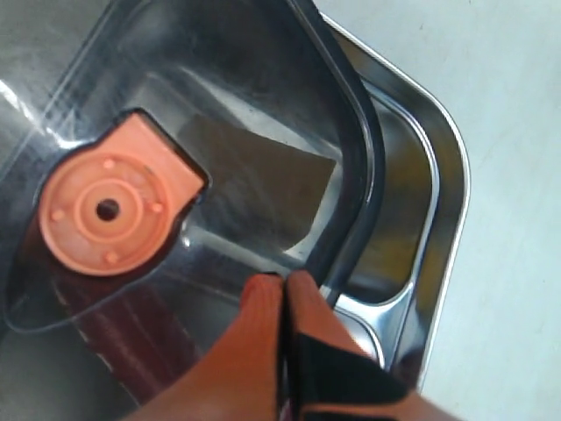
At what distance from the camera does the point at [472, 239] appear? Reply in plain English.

Looks like 26.5 centimeters.

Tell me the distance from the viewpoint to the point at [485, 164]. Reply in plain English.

That's 27.7 centimeters.

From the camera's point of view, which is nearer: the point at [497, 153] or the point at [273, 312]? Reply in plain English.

Should be the point at [273, 312].

